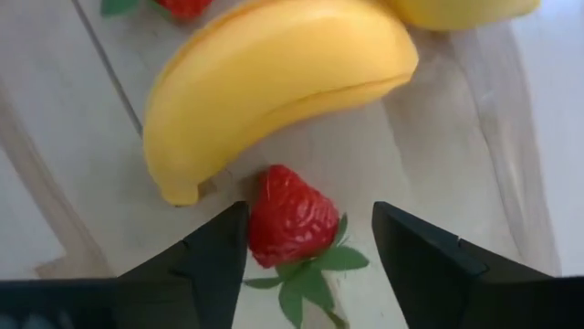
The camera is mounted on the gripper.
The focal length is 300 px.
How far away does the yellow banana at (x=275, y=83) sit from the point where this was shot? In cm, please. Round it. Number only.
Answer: 8
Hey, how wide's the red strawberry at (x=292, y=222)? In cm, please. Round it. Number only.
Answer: 3
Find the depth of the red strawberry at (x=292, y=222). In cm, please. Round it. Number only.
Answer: 9
